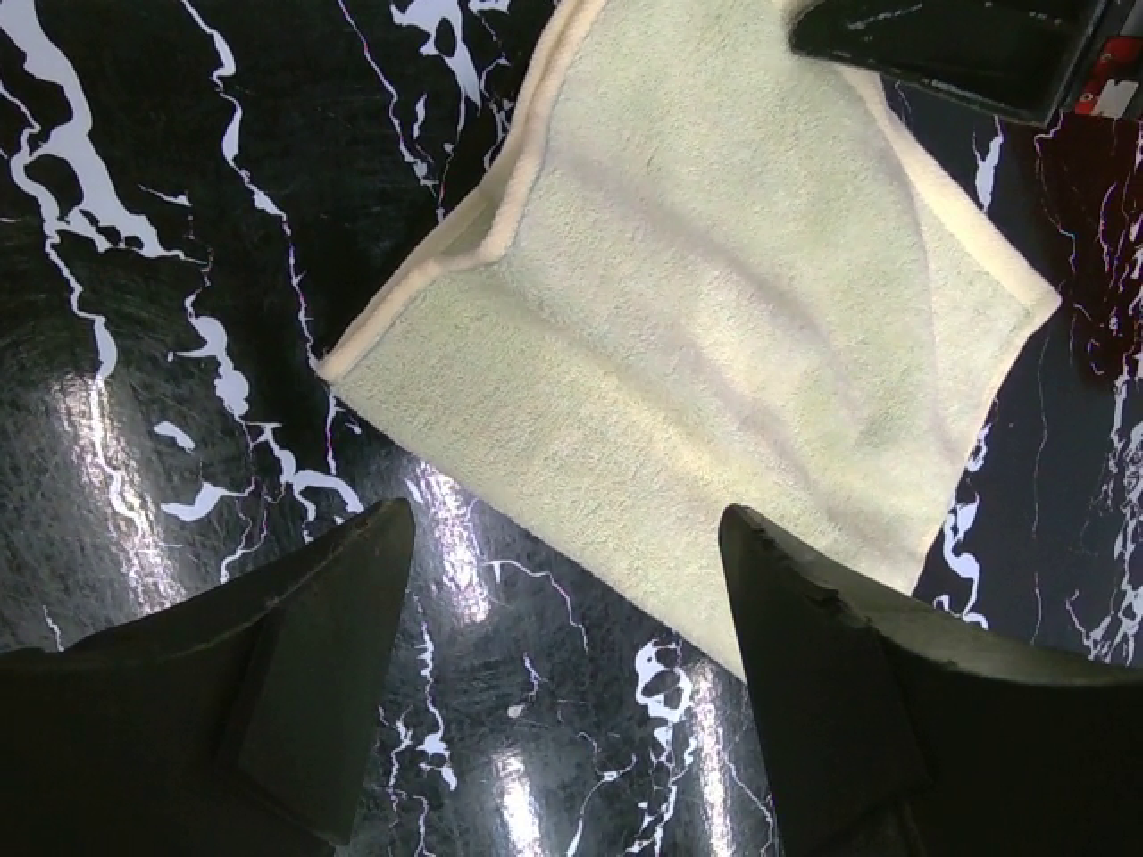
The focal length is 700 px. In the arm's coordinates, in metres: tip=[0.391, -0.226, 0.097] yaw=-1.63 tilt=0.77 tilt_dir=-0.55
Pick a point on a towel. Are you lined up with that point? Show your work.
Towel: pixel (711, 293)
Going straight down, the gripper lands at: (475, 457)
Error right in the image ≈ 0.074 m
Error up in the image ≈ 0.049 m
Image right, in the arm's axes = (cos(yaw), sin(yaw)) = (cos(-1.63), sin(-1.63)) = (-0.059, -0.998)
Image up, in the arm's axes = (-sin(yaw), cos(yaw)) = (0.998, -0.059)
Move = error right × image right + error up × image up = 0.074 × (-0.059, -0.998) + 0.049 × (0.998, -0.059) = (0.045, -0.077) m
Goal = tip + move = (0.391, -0.226) + (0.045, -0.077) = (0.436, -0.303) m
Length of the move = √(0.045² + (-0.077)²) = 0.089 m
Lined up (within 0.02 m)? 0.089 ≥ 0.02, so no
